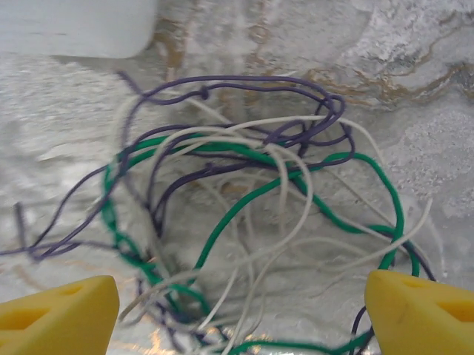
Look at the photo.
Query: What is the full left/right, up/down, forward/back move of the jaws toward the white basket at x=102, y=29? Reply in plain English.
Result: 7.6 centimetres to the left, 7.9 centimetres up and 11.1 centimetres forward, gripper frame.
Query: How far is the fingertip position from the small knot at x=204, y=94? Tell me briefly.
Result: Around 10.4 centimetres, I'd say.
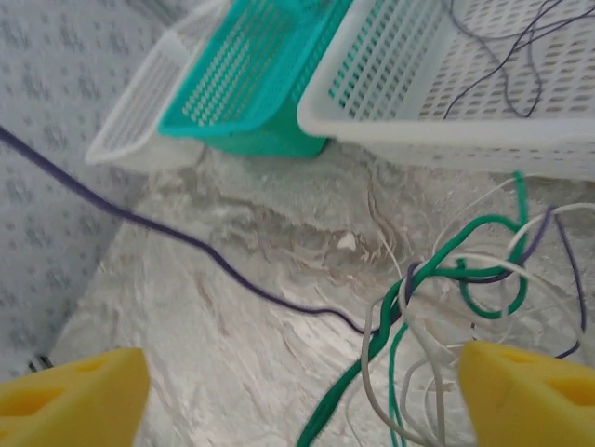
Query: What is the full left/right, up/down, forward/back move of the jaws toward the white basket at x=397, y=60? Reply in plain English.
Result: 9.9 centimetres to the right, 6.5 centimetres up and 32.6 centimetres forward, gripper frame.
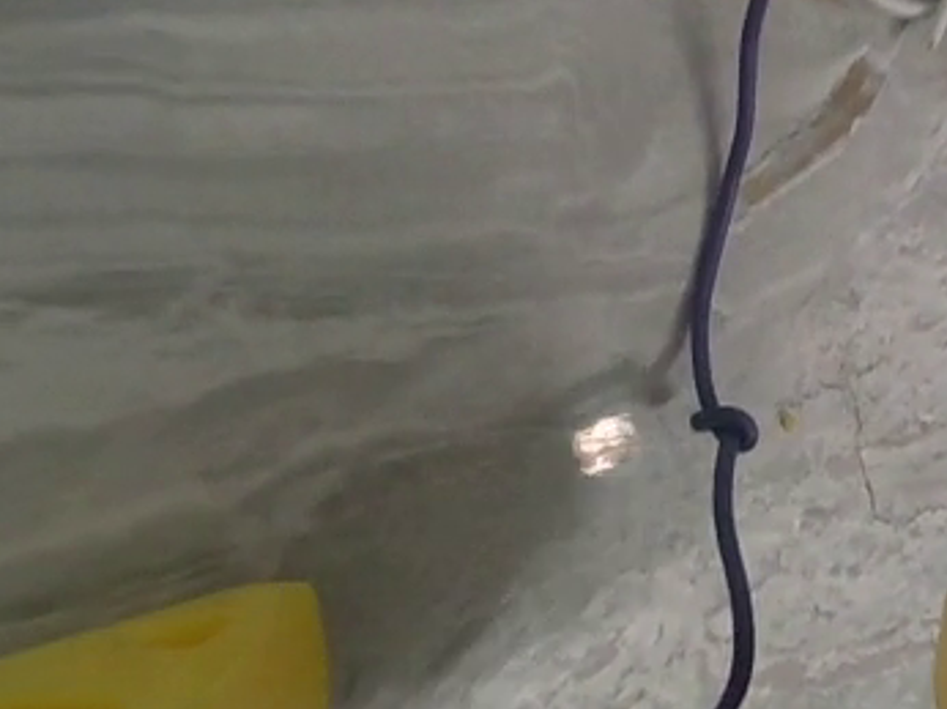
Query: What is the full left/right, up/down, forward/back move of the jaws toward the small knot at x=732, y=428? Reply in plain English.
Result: 1.1 centimetres to the right, 0.2 centimetres up and 2.9 centimetres forward, gripper frame.
